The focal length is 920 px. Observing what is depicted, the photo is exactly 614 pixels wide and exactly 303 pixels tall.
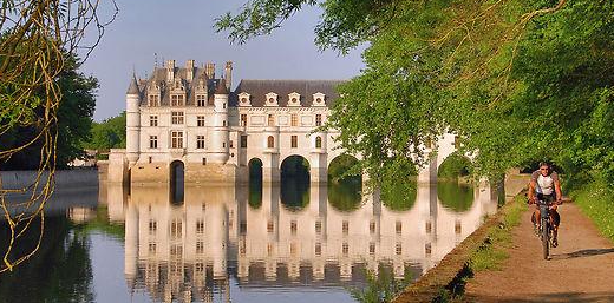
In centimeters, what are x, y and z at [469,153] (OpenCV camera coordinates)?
(371, 5, 2099)

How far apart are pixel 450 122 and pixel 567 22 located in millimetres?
7188

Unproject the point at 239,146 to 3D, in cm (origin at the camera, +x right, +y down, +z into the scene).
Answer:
(-588, -41, 7970)

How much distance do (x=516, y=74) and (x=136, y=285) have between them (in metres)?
10.0

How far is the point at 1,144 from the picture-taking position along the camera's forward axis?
42.0 metres

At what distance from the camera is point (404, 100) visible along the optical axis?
17.0 metres

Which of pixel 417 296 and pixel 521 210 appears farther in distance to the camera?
pixel 521 210

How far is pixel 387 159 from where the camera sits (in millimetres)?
17843

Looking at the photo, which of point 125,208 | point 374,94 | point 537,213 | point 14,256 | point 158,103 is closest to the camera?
point 537,213

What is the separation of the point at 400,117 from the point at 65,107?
37.7m

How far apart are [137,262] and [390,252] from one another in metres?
5.85

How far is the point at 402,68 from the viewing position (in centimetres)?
1670

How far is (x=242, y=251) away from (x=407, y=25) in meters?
14.5

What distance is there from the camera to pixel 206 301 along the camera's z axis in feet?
51.3

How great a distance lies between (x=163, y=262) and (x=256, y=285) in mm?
4966

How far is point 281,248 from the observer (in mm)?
23655

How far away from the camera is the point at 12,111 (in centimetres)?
452

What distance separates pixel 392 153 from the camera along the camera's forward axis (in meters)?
17.9

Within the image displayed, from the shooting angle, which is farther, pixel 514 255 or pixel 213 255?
pixel 213 255

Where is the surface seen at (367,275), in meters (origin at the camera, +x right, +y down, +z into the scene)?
(1.15, 2.34, 17.32)

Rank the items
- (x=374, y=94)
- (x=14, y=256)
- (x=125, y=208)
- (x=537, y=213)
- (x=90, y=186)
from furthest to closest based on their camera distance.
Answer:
(x=90, y=186) → (x=125, y=208) → (x=14, y=256) → (x=374, y=94) → (x=537, y=213)

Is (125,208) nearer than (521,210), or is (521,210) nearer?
(521,210)

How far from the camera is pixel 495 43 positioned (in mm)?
7532
